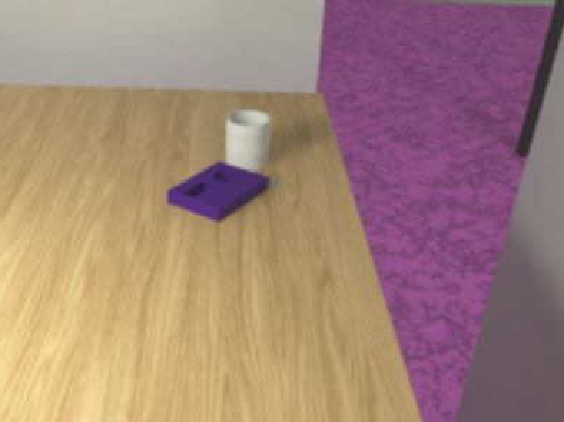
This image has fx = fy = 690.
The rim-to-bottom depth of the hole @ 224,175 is 0.5 inches.
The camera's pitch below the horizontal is 29°.
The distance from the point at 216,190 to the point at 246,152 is 3.5 inches.
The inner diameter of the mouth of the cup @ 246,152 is 1.9 inches.
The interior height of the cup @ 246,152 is 2.1 inches.
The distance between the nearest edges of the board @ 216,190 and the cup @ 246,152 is 0.7 inches.
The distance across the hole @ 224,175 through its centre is 1.1 inches.
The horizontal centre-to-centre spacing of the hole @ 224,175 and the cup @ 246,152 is 2.9 inches.
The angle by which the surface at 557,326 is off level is 90°.
